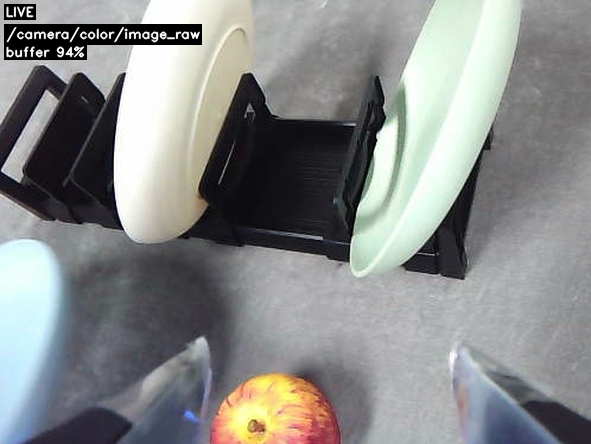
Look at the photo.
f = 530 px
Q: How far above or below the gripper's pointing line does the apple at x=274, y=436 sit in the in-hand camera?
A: Jog 127 mm down.
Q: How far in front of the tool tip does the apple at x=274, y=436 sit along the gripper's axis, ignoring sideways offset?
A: The apple at x=274, y=436 is 123 mm ahead.
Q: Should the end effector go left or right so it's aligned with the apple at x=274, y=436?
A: That's left.
